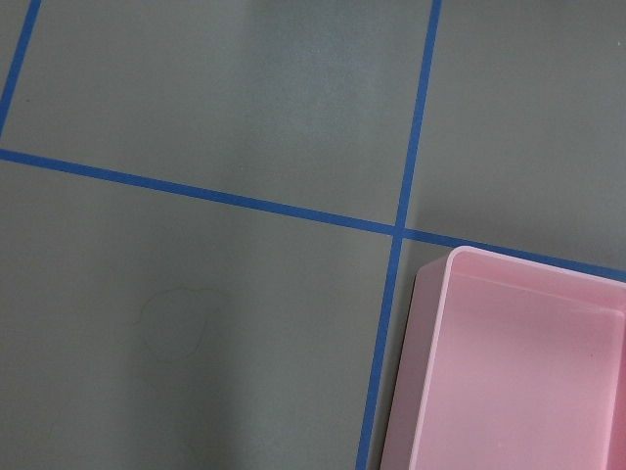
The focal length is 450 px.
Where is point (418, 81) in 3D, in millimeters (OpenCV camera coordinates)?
(109, -159, 475)

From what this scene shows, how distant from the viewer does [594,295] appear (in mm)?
418

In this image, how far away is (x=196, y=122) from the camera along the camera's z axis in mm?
451

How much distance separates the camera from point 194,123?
45.1 centimetres

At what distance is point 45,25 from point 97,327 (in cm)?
30.4

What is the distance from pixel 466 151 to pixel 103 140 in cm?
36.5

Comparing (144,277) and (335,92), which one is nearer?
(144,277)

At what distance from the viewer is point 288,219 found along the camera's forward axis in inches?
17.62

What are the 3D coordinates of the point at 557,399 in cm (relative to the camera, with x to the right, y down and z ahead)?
(24.1, 16.5, 44.7)

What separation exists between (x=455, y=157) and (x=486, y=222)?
0.075 meters

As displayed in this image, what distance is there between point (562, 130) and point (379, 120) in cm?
19.9

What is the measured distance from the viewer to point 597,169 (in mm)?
481

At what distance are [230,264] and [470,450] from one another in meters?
0.293

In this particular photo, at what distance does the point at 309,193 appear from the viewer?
452 millimetres

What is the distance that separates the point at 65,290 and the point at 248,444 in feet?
0.735

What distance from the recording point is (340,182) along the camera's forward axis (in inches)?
17.96

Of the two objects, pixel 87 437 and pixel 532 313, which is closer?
pixel 87 437

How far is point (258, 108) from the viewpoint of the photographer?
1.502ft

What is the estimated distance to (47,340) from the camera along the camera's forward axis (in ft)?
1.368

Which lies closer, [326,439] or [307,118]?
[326,439]

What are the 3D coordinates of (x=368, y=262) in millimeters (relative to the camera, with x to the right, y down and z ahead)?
(54, 29, 449)
